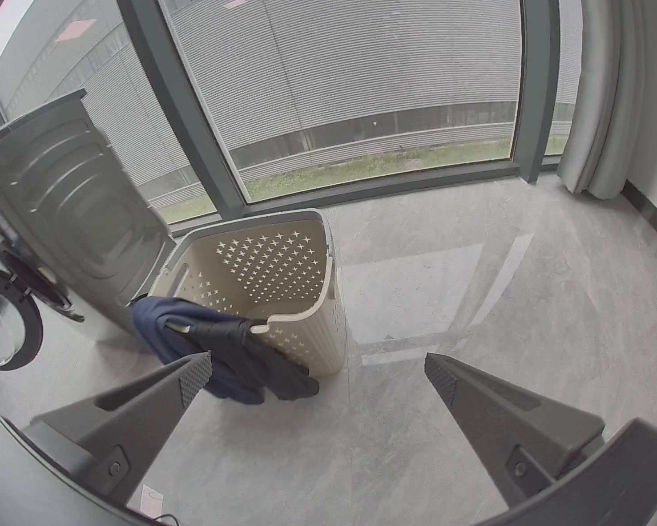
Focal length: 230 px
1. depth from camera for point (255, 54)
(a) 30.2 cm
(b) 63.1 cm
(b)
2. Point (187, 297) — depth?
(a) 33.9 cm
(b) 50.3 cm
(b)
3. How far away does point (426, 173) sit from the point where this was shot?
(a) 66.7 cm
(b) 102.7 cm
(b)
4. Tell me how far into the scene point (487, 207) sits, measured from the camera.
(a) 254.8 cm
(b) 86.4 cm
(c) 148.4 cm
(b)
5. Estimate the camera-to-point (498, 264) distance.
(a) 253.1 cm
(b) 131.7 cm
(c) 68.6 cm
(c)
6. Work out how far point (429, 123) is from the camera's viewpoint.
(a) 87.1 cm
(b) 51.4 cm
(a)
